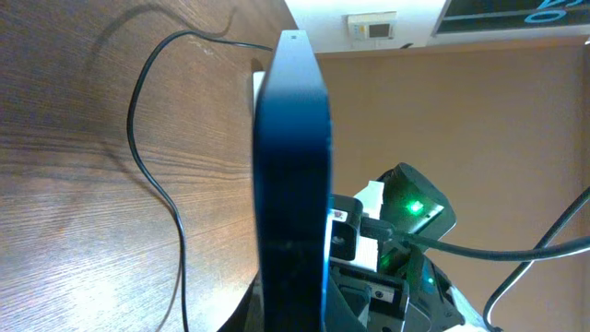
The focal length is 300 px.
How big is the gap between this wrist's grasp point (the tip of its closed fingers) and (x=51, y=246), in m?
0.20

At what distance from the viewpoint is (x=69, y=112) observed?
0.22 m

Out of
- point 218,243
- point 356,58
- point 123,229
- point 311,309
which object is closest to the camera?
point 311,309

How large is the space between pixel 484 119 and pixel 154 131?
2.916 ft

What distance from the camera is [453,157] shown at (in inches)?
34.22

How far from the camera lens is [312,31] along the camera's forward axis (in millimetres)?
849

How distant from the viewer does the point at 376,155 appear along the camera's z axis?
927mm

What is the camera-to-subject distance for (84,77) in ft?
0.74

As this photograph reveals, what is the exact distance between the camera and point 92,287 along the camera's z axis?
0.791 ft

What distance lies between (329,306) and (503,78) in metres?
1.02

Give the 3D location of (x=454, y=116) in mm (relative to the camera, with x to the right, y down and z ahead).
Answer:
(467, -148, 877)

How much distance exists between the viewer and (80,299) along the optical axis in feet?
0.76

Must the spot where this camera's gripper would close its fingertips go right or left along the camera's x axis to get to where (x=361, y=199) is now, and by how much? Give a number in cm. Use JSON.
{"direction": "right", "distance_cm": 4.7}

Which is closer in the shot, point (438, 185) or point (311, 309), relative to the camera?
point (311, 309)

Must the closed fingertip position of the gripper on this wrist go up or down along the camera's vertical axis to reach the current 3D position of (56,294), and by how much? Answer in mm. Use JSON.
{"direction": "down", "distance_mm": 58}

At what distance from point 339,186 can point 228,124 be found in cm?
56.0

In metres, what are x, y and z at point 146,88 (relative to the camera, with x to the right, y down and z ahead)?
(-0.145, -0.075, 0.289)

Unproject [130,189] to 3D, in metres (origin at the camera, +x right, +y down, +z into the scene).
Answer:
(-0.152, 0.021, 0.275)

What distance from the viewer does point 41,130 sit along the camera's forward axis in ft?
0.65

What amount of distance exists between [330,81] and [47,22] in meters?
0.86

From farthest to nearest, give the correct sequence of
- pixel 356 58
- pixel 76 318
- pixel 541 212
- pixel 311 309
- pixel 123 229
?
pixel 356 58 > pixel 541 212 > pixel 123 229 > pixel 76 318 > pixel 311 309

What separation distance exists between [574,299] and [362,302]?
3.017 ft

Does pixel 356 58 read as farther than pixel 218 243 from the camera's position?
Yes

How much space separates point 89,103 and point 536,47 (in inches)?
42.51

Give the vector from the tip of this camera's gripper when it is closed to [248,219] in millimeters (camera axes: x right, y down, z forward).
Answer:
(-85, 64, 455)

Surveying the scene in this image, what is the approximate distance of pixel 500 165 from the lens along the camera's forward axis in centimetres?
83.7

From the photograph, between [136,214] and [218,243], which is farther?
[218,243]
